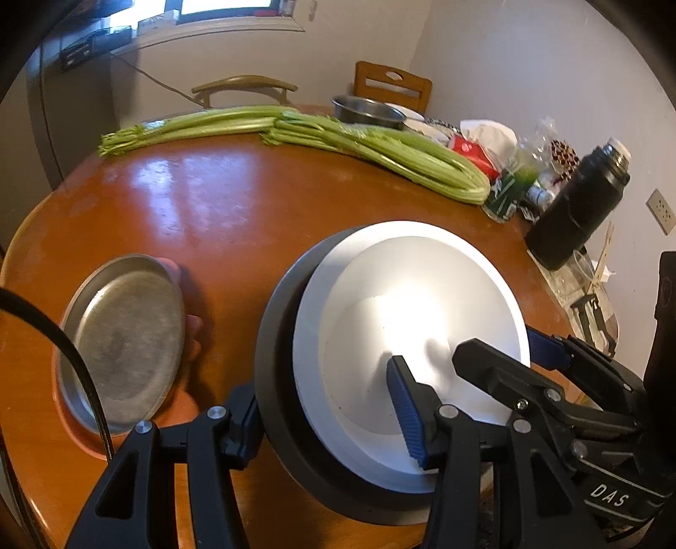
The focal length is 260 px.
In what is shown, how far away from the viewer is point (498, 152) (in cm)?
39.2

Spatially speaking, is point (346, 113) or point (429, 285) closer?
point (429, 285)

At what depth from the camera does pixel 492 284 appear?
0.109 m

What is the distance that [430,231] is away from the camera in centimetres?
10.8

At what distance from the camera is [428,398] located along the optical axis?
85 millimetres

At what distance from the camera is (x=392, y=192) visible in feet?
1.198

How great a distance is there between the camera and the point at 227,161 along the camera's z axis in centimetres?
33.5

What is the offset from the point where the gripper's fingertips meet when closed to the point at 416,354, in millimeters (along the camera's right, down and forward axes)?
(44, -3, 1)

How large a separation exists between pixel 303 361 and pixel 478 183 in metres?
0.438

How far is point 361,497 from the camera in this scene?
0.218 ft

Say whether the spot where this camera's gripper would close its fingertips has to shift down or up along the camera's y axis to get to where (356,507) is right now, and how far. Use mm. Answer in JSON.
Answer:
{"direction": "down", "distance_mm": 37}

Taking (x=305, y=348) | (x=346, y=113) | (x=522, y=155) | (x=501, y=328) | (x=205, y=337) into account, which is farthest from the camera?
(x=346, y=113)

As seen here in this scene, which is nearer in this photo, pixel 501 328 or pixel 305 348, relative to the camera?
pixel 305 348

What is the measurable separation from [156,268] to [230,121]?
1.226 ft

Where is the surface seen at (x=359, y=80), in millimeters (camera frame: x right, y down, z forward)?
(104, -945, 854)

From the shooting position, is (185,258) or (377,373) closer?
(377,373)

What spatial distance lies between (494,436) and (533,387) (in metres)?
0.031

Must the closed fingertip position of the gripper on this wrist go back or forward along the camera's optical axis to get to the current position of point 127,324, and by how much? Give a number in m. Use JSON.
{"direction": "forward", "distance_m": 0.024}

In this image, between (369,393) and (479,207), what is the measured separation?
1.480ft

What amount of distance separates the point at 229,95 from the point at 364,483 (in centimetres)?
140.1

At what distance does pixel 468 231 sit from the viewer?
35.9 cm

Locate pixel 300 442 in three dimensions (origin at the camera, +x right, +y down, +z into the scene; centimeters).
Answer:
(-1.1, 4.8, 7.3)

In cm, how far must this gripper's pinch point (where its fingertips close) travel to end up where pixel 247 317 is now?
11.0

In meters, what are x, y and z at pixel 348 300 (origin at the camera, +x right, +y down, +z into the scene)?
(0.006, 0.003, 0.122)

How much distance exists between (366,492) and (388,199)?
0.356 metres

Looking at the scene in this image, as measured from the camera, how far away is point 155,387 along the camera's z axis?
0.135 metres

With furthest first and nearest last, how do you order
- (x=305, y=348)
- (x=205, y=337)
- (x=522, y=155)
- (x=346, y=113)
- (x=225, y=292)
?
(x=346, y=113)
(x=522, y=155)
(x=225, y=292)
(x=205, y=337)
(x=305, y=348)
